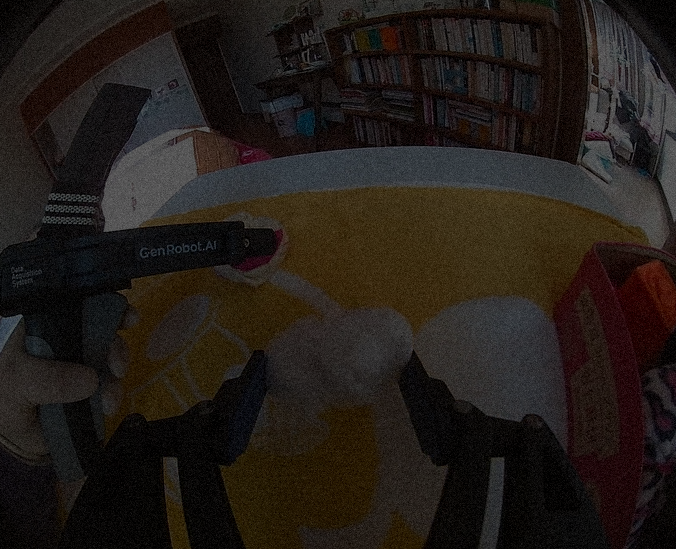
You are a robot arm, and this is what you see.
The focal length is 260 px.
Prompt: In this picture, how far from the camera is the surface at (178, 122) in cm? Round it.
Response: approx. 262 centimetres

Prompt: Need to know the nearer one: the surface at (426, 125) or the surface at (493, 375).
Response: the surface at (493, 375)

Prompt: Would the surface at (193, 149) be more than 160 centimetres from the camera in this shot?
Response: nope

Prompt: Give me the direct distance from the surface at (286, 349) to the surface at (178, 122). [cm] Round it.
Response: approx. 389 centimetres

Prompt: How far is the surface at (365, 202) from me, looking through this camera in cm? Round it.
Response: approx. 26 centimetres

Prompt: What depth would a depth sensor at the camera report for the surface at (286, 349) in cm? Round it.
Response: approx. 11 centimetres

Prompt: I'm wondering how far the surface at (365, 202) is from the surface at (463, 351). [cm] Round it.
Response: approx. 17 centimetres

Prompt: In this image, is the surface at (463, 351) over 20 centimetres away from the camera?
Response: nope

